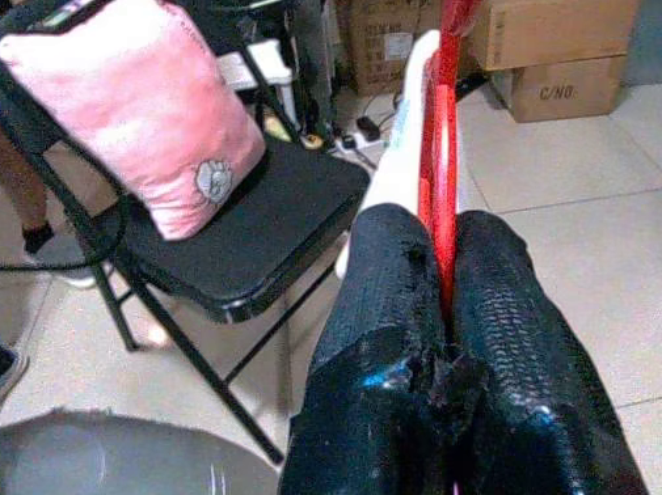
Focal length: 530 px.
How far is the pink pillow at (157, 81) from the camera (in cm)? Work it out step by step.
Real span ≈ 23.6 cm
Edges: (87, 147), (203, 39)
Span in the image = √((203 - 87)² + (147 - 39)²) = 158 px
Distance = focal length × real span / span in the image = 530 × 23.6 / 158 = 79.2 cm
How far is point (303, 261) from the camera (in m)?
0.830
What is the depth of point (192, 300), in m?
0.777
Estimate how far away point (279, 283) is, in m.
0.795
